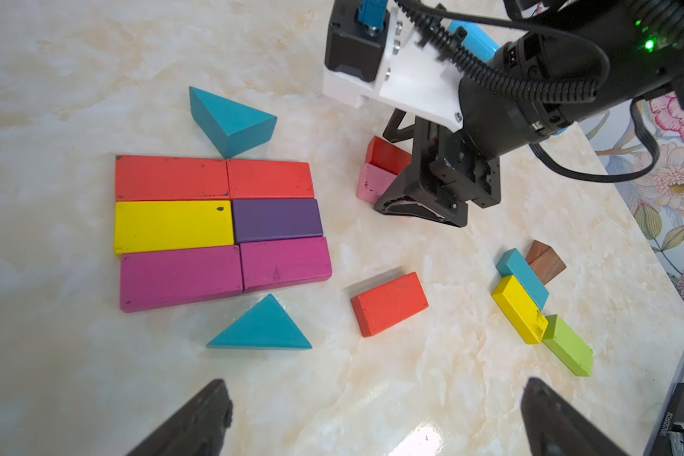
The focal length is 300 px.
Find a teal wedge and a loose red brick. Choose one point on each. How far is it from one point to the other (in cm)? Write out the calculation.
Teal wedge: at (232, 119), depth ≈ 20.8 cm
Loose red brick: at (388, 304), depth ≈ 23.2 cm
Difference in the image plane ≈ 16.7 cm
Depth difference = 23.2 - 20.8 = 2.4 cm
Straight-line distance = √(difference in the image plane² + depth difference²) = √(16.7² + 2.4²) = 16.9 cm
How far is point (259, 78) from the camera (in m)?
0.267
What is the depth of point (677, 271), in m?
0.561
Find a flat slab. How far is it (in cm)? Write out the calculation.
Location: (222, 226)
Opposite edges: (170, 201), (175, 250)
Size in the image = √((175 - 170)² + (250 - 201)²) = 49 px
True size ≈ 2.9 cm
Distance = focal length × true size / size in the image = 300 × 2.9 / 49 = 17.8 cm
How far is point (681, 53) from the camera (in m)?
0.126
